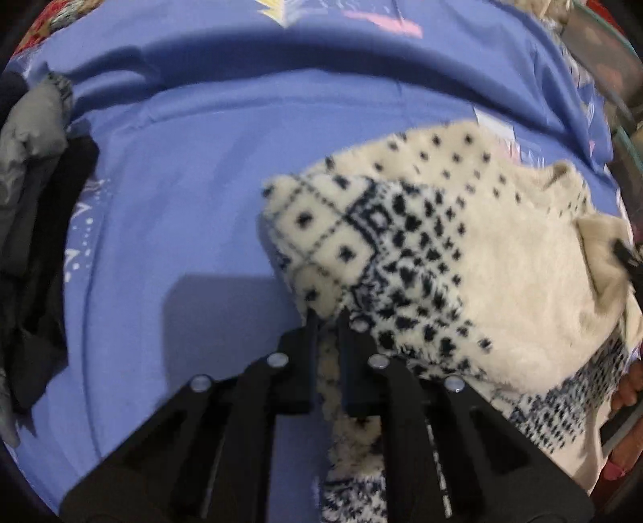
pixel of the blue bedsheet: <193, 169>
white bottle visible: 0.
